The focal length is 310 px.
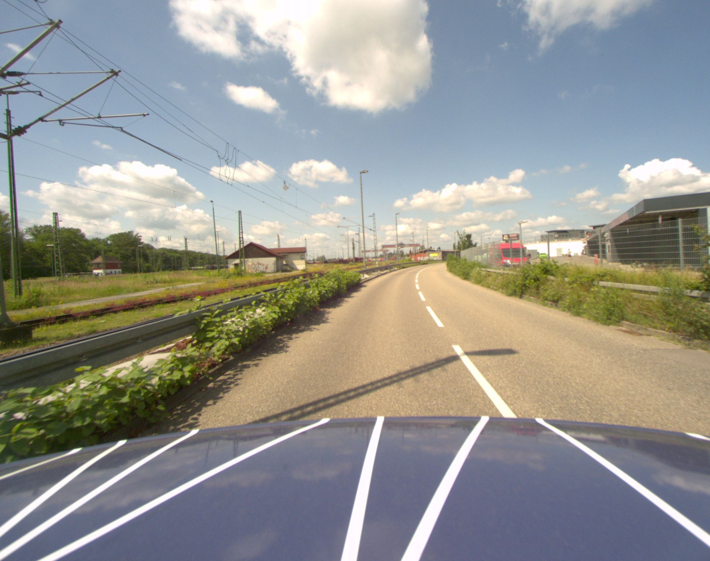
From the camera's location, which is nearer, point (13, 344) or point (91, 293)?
point (13, 344)

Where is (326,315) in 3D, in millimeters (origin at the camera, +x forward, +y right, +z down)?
(9656, -820, 1057)

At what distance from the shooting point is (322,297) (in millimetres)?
10034

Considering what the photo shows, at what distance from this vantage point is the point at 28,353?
850 centimetres

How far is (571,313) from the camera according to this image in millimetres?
7834

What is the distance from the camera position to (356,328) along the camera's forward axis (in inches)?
307

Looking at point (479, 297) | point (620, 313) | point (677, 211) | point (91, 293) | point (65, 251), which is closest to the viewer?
point (620, 313)

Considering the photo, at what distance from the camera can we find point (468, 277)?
769 inches

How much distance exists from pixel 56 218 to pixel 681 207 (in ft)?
262

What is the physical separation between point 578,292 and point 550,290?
1342 mm

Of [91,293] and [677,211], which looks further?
[91,293]

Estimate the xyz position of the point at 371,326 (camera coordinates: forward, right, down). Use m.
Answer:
(7.84, 0.45, 1.15)

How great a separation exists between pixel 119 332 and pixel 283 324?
700cm

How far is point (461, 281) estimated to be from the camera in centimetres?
2119

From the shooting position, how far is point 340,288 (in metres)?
13.0

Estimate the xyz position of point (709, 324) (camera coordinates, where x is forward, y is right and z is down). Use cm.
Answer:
(450, 567, 71)

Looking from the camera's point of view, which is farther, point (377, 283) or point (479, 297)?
point (377, 283)

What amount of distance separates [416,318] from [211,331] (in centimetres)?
546

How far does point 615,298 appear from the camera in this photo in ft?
21.2

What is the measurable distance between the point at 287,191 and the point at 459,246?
129 ft

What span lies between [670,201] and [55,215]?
79570mm

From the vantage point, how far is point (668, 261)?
29.7 feet

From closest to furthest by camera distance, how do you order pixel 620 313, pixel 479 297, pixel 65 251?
pixel 620 313 < pixel 479 297 < pixel 65 251
